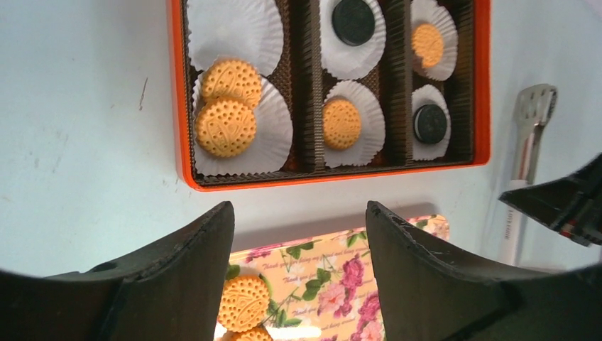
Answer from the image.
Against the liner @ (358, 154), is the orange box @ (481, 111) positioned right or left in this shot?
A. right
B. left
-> A.
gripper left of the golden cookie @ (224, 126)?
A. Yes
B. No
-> B.
